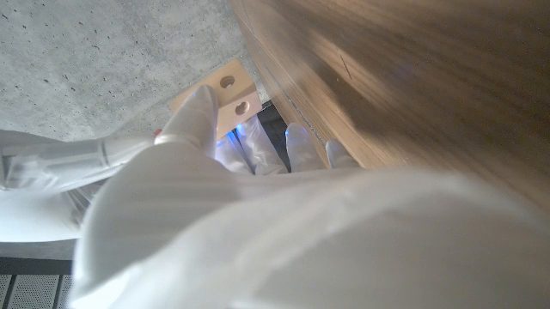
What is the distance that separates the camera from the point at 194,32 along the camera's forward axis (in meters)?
0.624

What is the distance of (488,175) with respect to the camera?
9.6 centimetres

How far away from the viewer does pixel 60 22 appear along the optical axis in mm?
501

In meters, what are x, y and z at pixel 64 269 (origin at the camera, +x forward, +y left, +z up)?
(1.166, 1.260, -0.613)

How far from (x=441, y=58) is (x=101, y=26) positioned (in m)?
0.770

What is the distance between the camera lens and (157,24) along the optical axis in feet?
1.893

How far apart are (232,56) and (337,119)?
0.611 meters

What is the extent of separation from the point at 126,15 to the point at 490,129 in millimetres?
767

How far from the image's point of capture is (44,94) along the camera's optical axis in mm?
591

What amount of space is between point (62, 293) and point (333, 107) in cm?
175.4

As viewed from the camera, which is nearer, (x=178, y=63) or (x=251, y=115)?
(x=251, y=115)

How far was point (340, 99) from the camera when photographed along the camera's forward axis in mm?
208

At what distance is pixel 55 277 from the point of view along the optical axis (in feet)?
3.683

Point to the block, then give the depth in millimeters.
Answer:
(225,96), 137 millimeters

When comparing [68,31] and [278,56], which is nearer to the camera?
[278,56]

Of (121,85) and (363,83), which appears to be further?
(121,85)

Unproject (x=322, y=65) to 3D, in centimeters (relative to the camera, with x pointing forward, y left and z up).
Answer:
(20.9, -5.7, 9.5)

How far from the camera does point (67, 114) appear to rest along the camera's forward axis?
2.140 ft
